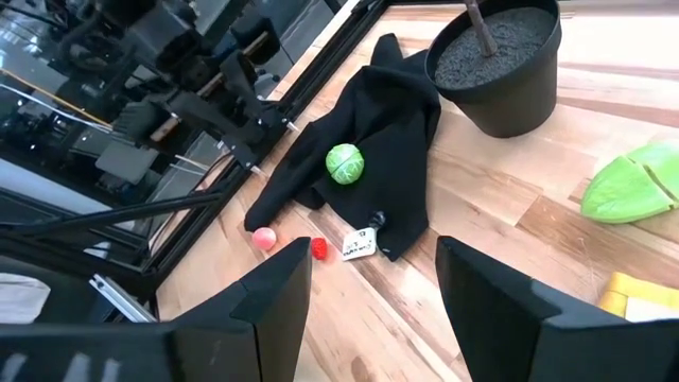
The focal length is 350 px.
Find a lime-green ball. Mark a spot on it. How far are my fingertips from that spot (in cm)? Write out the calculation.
Where the fingertips would meet: pixel (379, 250), depth ≈ 10.9 cm
Lime-green ball: pixel (345, 163), depth ≈ 44.8 cm
Ahead = object depth − fingertip depth = 44.8 − 10.9 = 33.9 cm
Right of the fingertips ≈ -1.1 cm
Down from the fingertips ≈ -5.5 cm
Total distance = √(ahead² + right² + down²) = √(33.9² + (-1.1)² + (-5.5)²) = 34.4 cm
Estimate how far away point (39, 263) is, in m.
0.544
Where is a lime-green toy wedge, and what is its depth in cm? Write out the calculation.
Pixel: (632, 190)
Opposite edges: (630, 153), (630, 221)
Apparent span = 221 − 153 = 68 px
Real span ≈ 5.1 cm
Depth = focal length × real span / apparent span = 350 × 5.1 / 68 = 26.2 cm
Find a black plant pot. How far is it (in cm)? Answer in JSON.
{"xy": [507, 105], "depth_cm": 31.1}
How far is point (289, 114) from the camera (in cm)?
67.1
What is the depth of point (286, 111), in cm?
67.8
